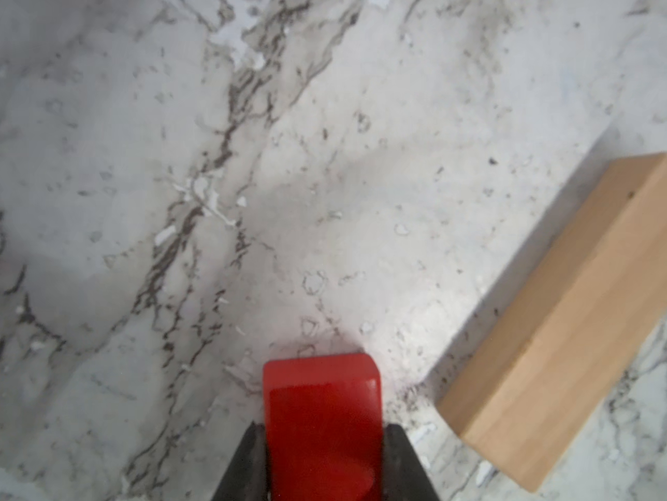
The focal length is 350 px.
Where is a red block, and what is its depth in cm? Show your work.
Location: (319, 392)
Endpoints: (269, 456), (381, 449)
Size in the image = sqrt((381 - 269)**2 + (456 - 449)**2) = 112 px
Real size ~ 2.8 cm
Distance = focal length * real size / size in the image = 350 * 2.8 / 112 = 8.7 cm
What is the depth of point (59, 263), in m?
0.09
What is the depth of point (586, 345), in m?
0.09
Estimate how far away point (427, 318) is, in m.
0.10
